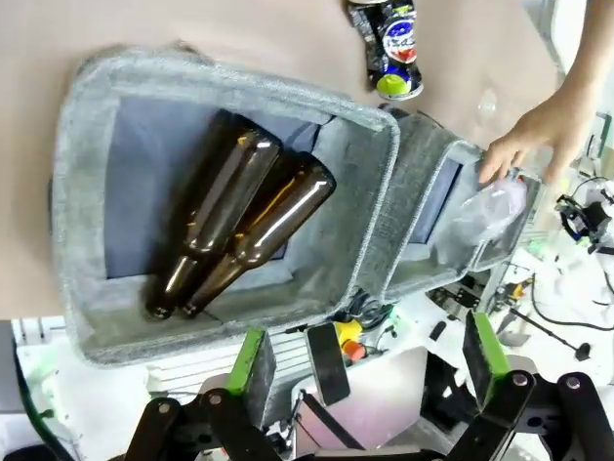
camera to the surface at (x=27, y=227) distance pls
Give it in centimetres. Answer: Close to 22.8 cm.
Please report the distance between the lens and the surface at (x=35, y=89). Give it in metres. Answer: Maybe 0.190 m.
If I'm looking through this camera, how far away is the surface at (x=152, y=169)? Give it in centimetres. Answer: About 27.5 cm from the camera.
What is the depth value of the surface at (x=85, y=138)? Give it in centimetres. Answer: It's roughly 22.0 cm from the lens.
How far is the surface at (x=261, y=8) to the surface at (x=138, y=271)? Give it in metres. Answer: My estimate is 0.264 m.
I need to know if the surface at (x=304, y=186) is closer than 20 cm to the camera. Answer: Nope
